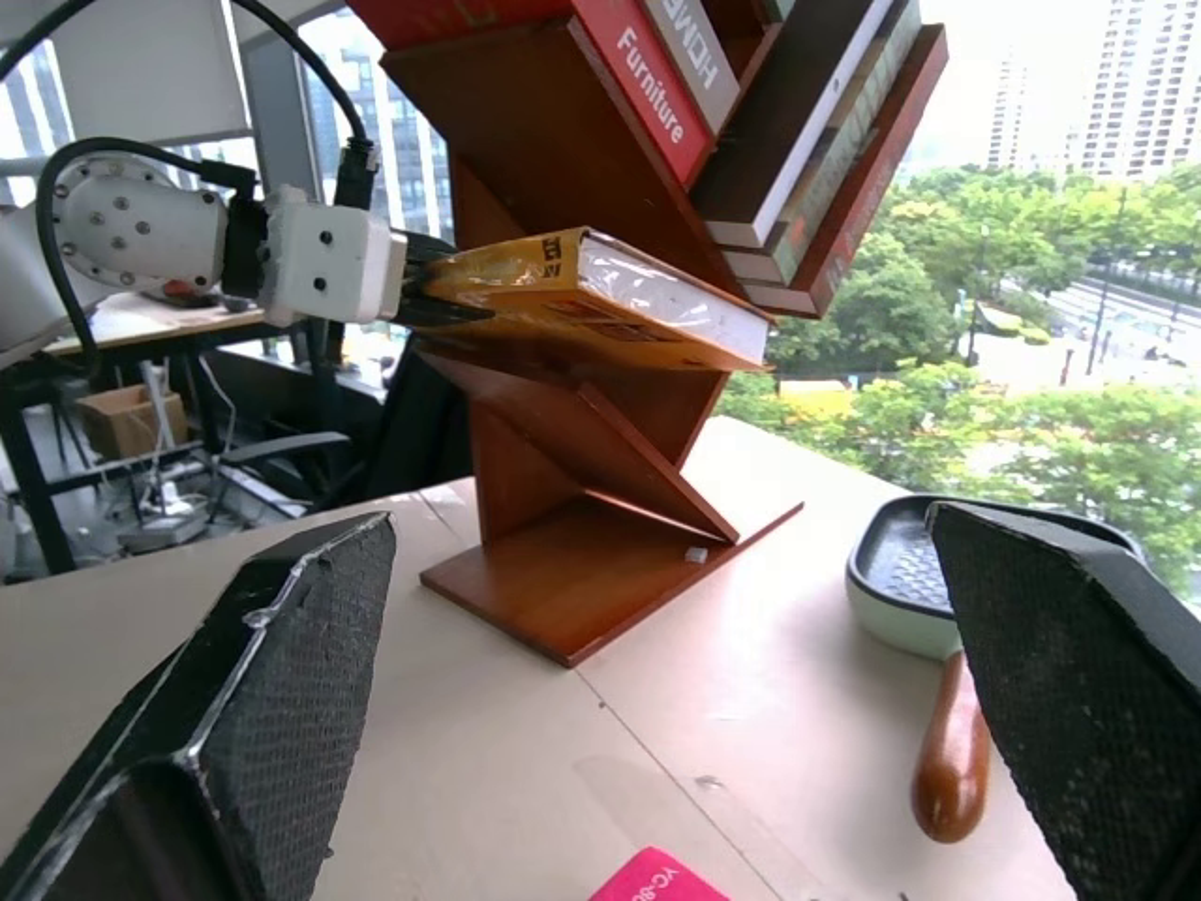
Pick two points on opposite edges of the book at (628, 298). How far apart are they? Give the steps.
Real span ~ 17.8 cm
Endpoints: (423, 281), (759, 309)
Span in pixels = sqrt((759 - 423)**2 + (309 - 281)**2) = 337 px
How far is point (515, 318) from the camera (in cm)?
37.1
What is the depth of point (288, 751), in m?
0.068
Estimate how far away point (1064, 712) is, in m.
0.072
